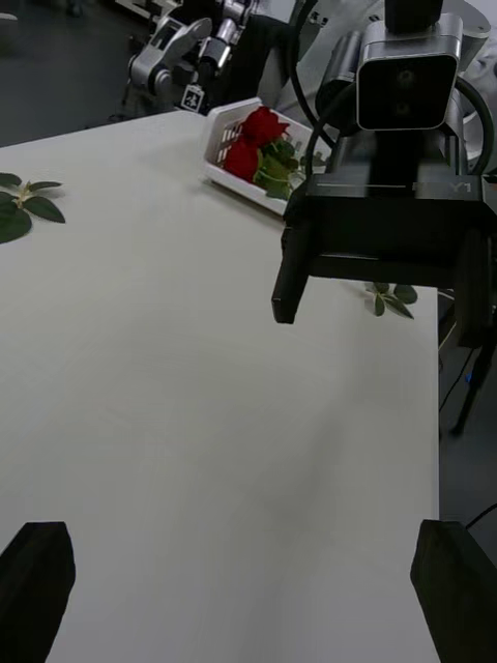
The red rose seen at (242, 160) is approximately 5.8 centimeters in width.
The distance from the camera to the red rose seen at (242, 160) is 74.4 centimeters.
